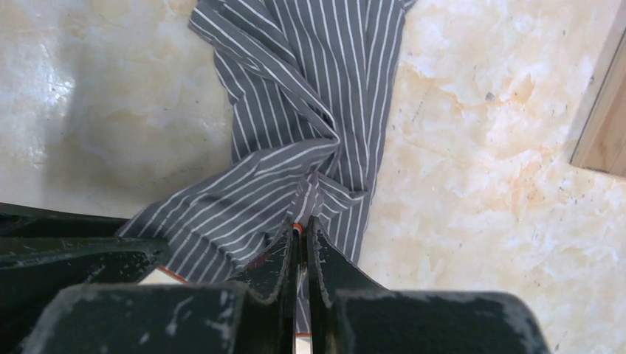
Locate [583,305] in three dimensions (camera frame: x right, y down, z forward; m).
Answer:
(0.245, 0.115, 0.286)

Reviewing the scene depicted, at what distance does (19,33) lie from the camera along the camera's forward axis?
0.16m

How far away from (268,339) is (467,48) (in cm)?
22.2

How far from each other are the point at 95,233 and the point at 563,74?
1.033 feet

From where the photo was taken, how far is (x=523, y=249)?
0.26m

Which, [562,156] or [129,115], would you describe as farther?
[562,156]

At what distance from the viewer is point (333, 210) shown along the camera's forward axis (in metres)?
0.19

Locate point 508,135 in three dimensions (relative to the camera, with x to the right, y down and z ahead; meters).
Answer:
(0.142, -0.032, 0.230)

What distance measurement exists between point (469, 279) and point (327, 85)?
193 mm

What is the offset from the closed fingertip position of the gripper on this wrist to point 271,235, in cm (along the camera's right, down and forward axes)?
(-2.1, 1.3, 3.9)

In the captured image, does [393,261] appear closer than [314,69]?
No

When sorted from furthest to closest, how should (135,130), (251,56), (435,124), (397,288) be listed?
1. (397,288)
2. (435,124)
3. (135,130)
4. (251,56)

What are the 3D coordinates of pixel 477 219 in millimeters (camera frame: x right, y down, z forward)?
(126, 31, 242)

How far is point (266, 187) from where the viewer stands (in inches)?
6.93

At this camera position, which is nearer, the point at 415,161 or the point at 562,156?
the point at 415,161

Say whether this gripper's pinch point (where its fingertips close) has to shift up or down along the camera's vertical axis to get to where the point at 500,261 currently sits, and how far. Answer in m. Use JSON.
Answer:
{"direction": "down", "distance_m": 0.046}

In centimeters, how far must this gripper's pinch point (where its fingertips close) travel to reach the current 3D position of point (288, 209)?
3.5

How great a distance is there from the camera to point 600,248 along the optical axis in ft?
0.90

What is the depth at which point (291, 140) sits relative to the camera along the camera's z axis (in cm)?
18.2

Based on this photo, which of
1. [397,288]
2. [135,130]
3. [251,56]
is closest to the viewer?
[251,56]

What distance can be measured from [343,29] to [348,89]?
32 millimetres

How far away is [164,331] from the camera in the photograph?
1.19 inches

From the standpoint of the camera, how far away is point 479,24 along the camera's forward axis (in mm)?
207

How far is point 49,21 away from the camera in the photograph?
16.3cm

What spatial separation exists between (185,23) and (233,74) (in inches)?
1.55

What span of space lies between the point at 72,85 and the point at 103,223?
0.08 meters

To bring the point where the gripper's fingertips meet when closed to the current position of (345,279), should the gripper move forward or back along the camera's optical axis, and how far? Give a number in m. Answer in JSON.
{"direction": "back", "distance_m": 0.070}
